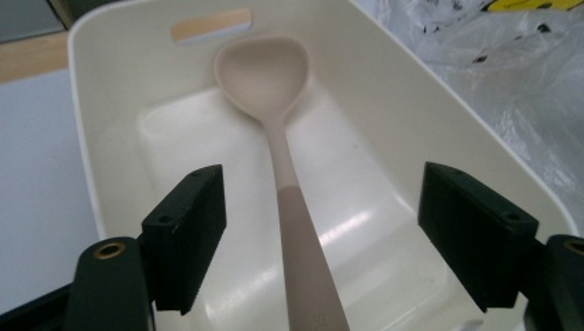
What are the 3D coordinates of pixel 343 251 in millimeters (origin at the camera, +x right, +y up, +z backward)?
(38, -63, -221)

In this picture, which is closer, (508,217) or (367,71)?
(508,217)

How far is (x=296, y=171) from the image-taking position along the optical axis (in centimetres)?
25.4

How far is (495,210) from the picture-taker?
0.071m

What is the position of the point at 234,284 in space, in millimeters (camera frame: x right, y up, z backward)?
(-39, -81, -203)

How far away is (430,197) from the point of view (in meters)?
0.094

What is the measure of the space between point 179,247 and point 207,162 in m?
0.189

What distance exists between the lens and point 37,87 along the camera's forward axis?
0.921 feet

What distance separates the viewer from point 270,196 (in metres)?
0.240

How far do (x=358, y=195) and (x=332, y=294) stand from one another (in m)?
0.146

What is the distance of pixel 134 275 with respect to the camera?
0.193 ft

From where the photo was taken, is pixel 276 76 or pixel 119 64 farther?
pixel 276 76

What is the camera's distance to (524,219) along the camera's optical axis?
0.215 feet

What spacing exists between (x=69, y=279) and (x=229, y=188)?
0.398 ft

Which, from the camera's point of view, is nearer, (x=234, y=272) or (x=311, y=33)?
(x=234, y=272)

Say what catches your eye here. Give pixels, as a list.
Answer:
- beige ladle [276,138]

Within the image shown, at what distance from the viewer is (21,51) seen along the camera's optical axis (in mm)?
330

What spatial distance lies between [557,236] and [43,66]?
431mm
